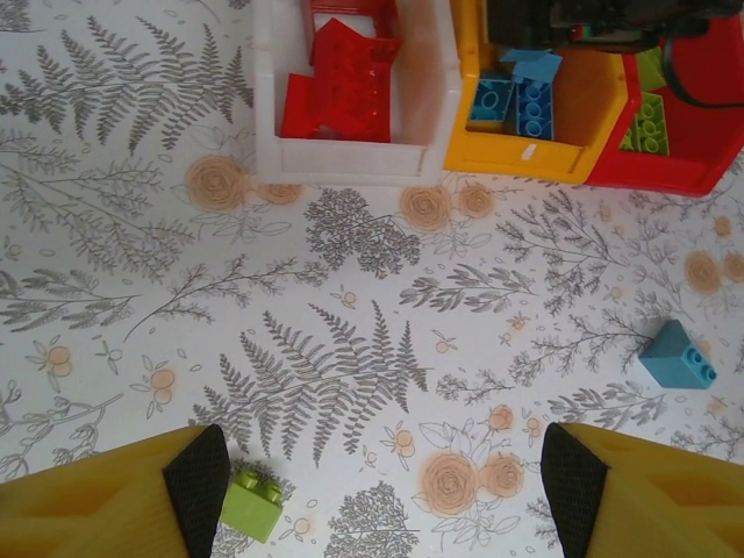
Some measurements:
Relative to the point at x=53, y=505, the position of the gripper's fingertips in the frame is higher.
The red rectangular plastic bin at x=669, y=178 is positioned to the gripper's right.
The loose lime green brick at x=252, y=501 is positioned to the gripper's left.
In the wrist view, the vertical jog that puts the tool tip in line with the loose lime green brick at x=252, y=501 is 13.9 cm down.
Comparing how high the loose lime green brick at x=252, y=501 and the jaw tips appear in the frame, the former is lower.
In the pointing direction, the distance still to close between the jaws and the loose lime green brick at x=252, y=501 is 9.5 cm.
